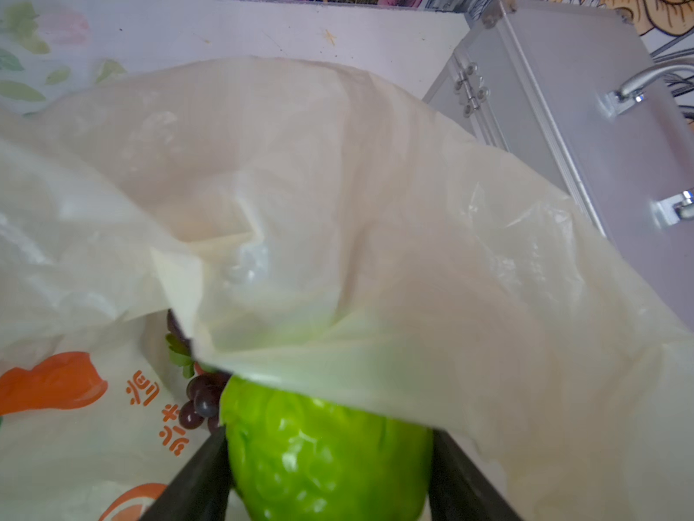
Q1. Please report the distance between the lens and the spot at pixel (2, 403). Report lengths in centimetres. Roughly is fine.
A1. 12 centimetres

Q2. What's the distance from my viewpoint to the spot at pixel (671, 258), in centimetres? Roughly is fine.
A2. 20 centimetres

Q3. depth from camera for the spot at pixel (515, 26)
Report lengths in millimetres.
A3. 215 millimetres

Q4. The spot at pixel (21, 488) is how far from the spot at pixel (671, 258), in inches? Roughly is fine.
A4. 15 inches

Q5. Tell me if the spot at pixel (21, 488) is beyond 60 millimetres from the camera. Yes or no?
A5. yes

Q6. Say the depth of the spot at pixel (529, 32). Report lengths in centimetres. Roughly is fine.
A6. 22 centimetres

